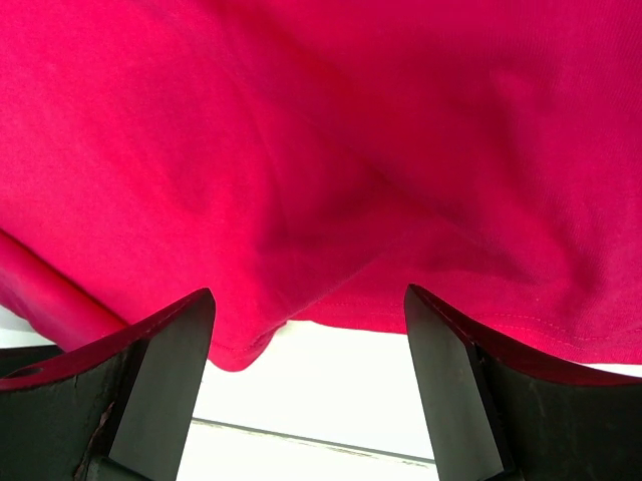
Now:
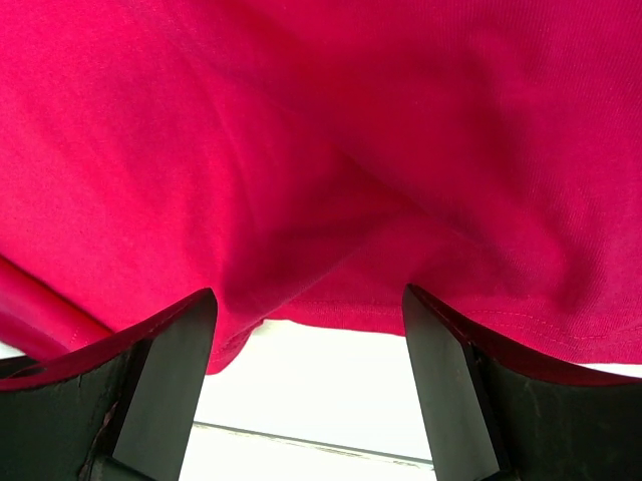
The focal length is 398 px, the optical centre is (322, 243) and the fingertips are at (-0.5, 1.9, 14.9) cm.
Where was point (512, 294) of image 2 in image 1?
[521, 298]
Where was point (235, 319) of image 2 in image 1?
[263, 319]
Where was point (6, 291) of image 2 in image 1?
[42, 292]
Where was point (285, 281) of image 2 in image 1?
[311, 283]
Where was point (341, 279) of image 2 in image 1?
[364, 282]
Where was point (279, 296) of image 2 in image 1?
[305, 297]
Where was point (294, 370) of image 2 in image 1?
[313, 369]
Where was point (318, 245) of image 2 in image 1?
[345, 249]
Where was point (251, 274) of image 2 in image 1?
[281, 276]
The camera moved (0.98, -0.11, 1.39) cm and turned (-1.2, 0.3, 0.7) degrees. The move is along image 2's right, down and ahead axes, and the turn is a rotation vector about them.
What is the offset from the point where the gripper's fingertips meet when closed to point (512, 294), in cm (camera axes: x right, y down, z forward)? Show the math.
In image 1: (521, 298)
Lens distortion: small
Without the rotation = (521, 298) rotated by (1.2, -0.3, -0.7) degrees = (518, 287)
Shift in y = 287 - 294 = -7 px, too small to triangulate
Depth by eye ~ 14.6 cm
Right of the camera = (x - centre x) * depth / focal length = (512 - 322) * 14.6 / 398 = 7.0 cm
Down from the camera = (y - centre y) * depth / focal length = (294 - 243) * 14.6 / 398 = 1.9 cm
Offset = (right, down, depth) - fingertips = (7.0, 1.9, 14.6) - (-0.5, 1.9, 14.9) = (7.5, 0.0, -0.3) cm
Between the fingers? no
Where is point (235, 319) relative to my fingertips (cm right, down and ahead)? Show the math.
In image 1: (263, 319)
Lens distortion: small
Without the rotation = (263, 319) rotated by (1.2, -0.3, -0.7) degrees = (262, 311)
Shift in x = 262 - 235 = 27 px
Pixels from centre = 262 - 322 = -60 px
Depth = (focal length * move right - pixels from centre * move ahead) / shift = (398 * 0.98 - (-60) * 1.39) / 27 = (390.04 - (-83.4)) / 27 = 473.44 / 27 = 17.5 cm
Right of the camera = (x - centre x) * depth / focal length = (235 - 322) * 17.5 / 398 = -3.8 cm
Down from the camera = (y - centre y) * depth / focal length = (319 - 243) * 17.5 / 398 = 3.3 cm
Offset = (right, down, depth) - fingertips = (-3.8, 3.3, 17.5) - (-0.5, 1.9, 14.9) = (-3.3, 1.4, 2.6) cm
Between the fingers? no
